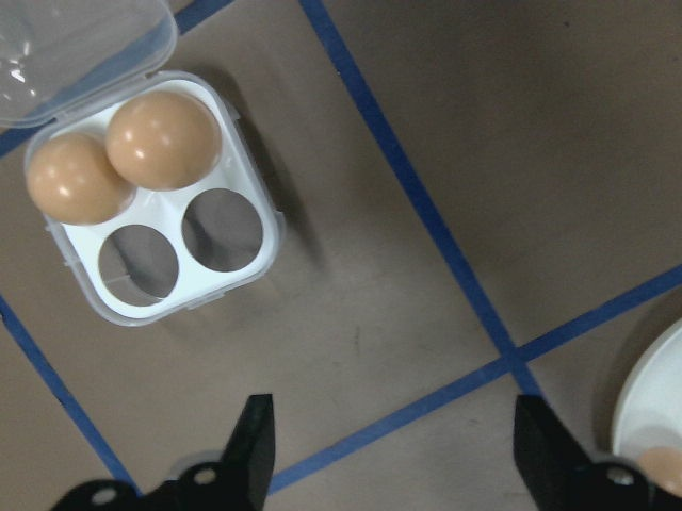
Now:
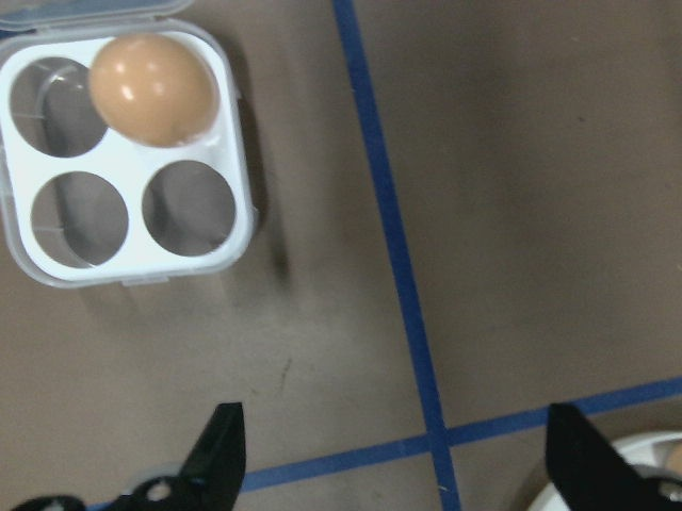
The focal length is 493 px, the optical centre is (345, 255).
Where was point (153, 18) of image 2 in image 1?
[145, 76]
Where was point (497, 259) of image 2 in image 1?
[518, 180]
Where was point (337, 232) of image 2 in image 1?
[362, 205]
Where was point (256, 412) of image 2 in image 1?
[344, 380]
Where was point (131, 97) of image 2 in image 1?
[145, 155]
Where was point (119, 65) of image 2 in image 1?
[128, 133]
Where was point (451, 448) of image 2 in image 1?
[528, 363]
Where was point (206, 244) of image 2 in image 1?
[248, 254]
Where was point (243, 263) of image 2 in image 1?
[288, 259]
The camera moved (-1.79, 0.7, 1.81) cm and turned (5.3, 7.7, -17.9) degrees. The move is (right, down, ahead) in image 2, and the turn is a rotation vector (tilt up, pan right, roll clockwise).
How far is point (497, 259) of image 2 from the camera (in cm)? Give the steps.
Same point in image 1: (518, 180)
Lens distortion: small
Corrected for the turn = (518, 180) rotated by (-5.3, -7.7, 17.9) degrees = (454, 272)
Disparity in x = 454 - 497 = -43 px
Pixels from centre = 454 - 345 = 109 px
Depth = (focal length * move right - pixels from centre * move ahead) / disparity = (493 * (-1.79) - 109 * 1.81) / (-43) = (-882.47 - 197.29) / (-43) = -1079.76 / (-43) = 25.1 cm
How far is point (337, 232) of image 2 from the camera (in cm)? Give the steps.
Same point in image 1: (362, 205)
Lens distortion: small
Corrected for the turn = (362, 205) rotated by (-5.3, -7.7, 17.9) degrees = (304, 247)
Disparity in x = 304 - 337 = -33 px
Pixels from centre = 304 - 345 = -41 px
Depth = (focal length * move right - pixels from centre * move ahead) / disparity = (493 * (-1.79) - (-41) * 1.81) / (-33) = (-882.47 - (-74.21)) / (-33) = -808.26 / (-33) = 24.5 cm
